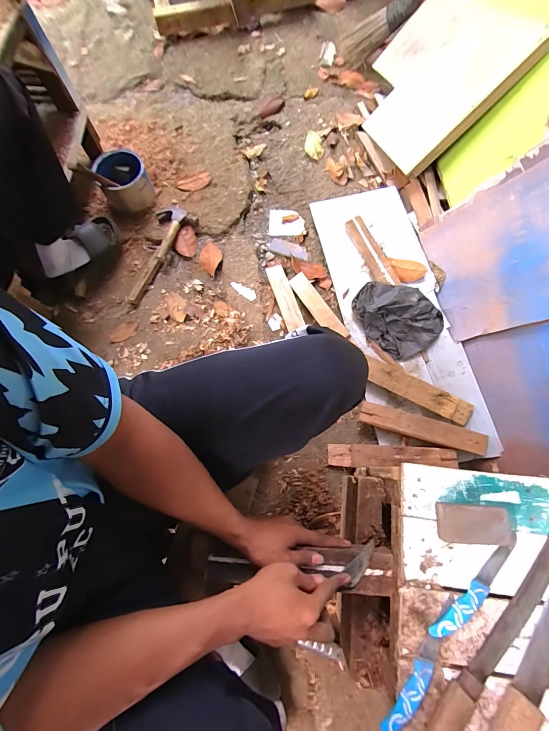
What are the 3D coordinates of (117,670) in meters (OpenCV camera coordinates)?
(-0.159, 0.308, 0.315)

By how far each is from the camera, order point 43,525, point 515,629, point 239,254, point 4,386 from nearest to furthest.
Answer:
point 4,386, point 43,525, point 515,629, point 239,254

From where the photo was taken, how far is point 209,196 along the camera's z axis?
3.524 feet

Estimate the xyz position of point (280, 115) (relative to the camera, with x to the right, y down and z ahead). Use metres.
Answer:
(0.024, -0.957, 1.193)

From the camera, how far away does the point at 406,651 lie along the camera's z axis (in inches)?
16.58

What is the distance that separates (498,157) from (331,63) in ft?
2.83

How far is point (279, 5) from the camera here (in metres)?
1.31

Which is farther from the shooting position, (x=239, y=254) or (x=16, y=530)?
(x=239, y=254)

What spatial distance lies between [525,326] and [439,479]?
1.671 feet

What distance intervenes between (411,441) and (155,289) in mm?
880

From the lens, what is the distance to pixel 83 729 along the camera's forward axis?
292mm

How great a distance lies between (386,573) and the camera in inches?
18.53

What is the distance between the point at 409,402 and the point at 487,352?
22.8 cm

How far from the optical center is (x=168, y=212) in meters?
1.02

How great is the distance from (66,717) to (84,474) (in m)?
0.21

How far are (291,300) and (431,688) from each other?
0.82 m

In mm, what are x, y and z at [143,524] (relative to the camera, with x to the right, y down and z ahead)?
(-188, 229, 447)

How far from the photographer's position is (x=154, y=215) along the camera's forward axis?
1.03 meters

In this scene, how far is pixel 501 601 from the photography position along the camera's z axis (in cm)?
42.7

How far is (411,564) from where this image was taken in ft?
1.46

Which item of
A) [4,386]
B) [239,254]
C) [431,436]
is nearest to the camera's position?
[4,386]

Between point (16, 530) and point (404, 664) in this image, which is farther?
point (404, 664)

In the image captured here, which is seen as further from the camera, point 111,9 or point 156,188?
point 111,9
